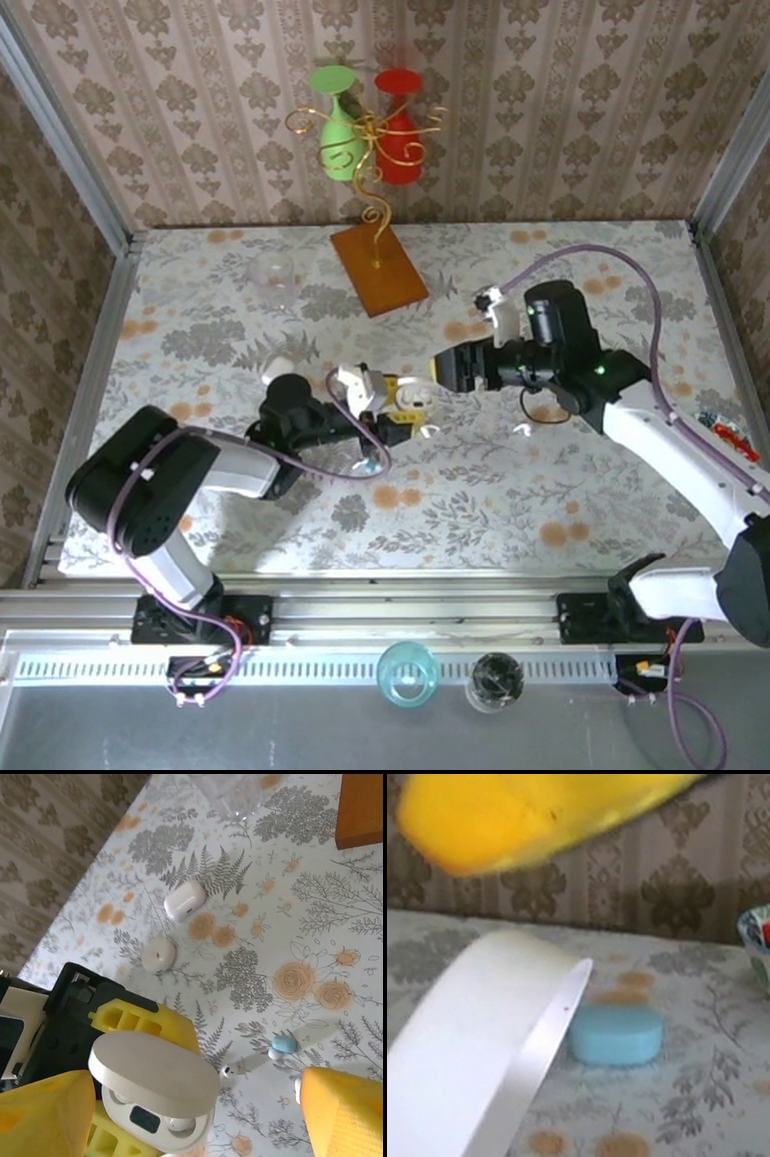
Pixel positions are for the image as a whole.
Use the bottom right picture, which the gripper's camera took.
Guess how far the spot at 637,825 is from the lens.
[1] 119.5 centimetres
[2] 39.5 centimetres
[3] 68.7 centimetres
[3]
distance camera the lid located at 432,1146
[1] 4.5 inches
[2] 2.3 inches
[2]
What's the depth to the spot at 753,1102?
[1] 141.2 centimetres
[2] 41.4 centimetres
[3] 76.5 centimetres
[2]
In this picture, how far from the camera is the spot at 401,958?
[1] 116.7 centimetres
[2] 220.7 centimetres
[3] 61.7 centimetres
[3]
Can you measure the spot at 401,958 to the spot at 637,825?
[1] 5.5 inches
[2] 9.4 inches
[2]
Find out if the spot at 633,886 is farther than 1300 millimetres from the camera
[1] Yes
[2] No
[2]
